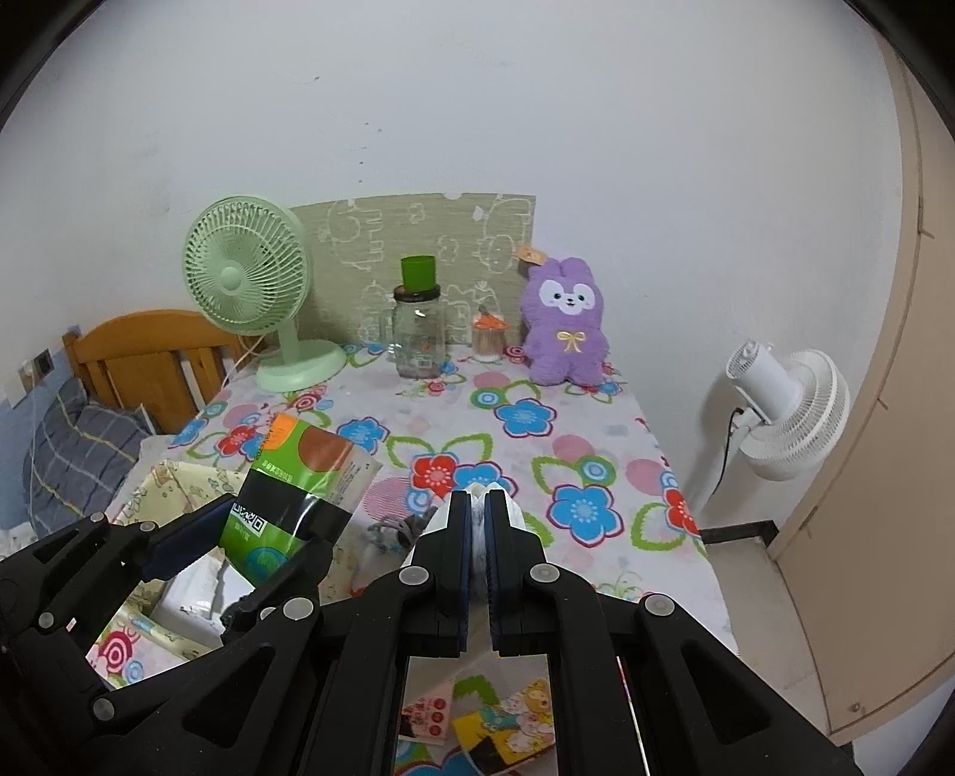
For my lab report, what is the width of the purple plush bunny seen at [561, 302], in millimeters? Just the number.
119
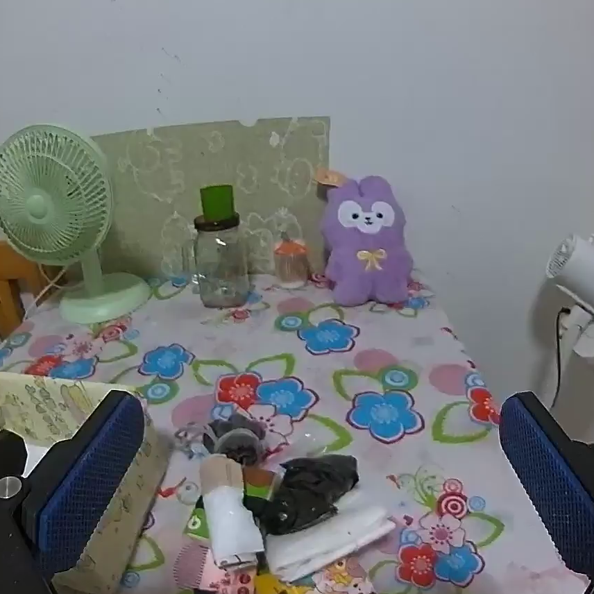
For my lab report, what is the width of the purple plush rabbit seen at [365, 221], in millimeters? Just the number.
123
